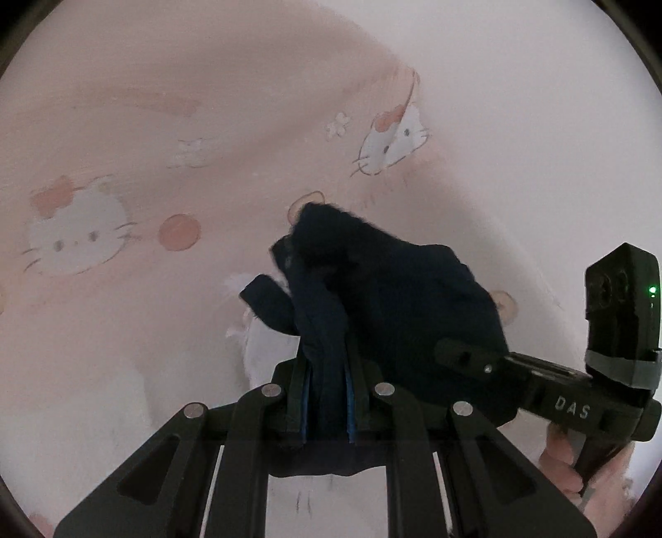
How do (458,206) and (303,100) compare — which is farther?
(458,206)

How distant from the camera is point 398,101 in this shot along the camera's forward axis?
1.295 feet

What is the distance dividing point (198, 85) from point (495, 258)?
0.513 meters

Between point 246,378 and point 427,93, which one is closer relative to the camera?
point 246,378

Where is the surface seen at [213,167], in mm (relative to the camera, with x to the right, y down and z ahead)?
(-166, -159, 318)

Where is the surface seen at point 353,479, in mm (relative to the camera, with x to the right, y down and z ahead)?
(30, 243, 237)

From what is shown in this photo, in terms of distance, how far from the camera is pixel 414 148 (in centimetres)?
45.2

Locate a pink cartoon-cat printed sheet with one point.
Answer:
(123, 137)

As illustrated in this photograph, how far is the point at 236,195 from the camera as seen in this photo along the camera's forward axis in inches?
14.64

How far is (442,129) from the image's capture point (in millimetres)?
422

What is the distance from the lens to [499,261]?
0.366 meters

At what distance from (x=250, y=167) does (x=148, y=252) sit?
0.666ft

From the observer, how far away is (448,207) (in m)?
0.434

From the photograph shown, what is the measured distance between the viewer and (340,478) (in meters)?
0.233

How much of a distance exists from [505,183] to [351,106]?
12.18 inches

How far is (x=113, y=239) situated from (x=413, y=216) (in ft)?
1.683

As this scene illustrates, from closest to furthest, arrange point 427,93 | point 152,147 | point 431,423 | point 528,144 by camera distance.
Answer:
point 431,423 < point 152,147 < point 528,144 < point 427,93

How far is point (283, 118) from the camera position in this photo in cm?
32.5
